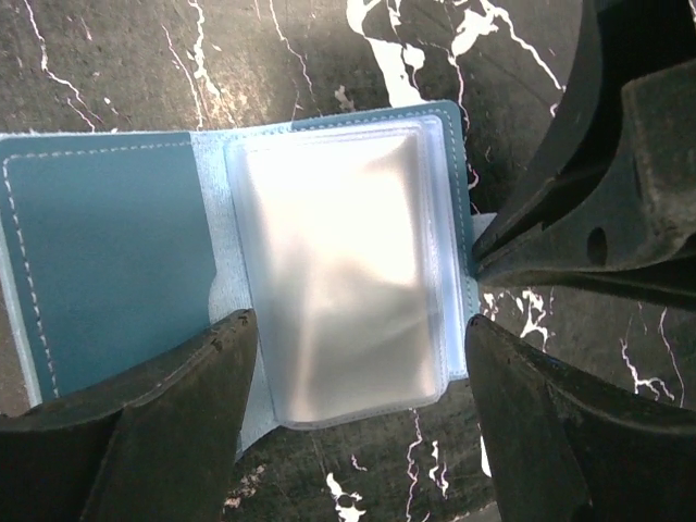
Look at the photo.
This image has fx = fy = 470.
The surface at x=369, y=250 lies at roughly 152 millimetres from the camera.
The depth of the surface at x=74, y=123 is 146 millimetres.
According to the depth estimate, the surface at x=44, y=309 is 99 millimetres from the camera.
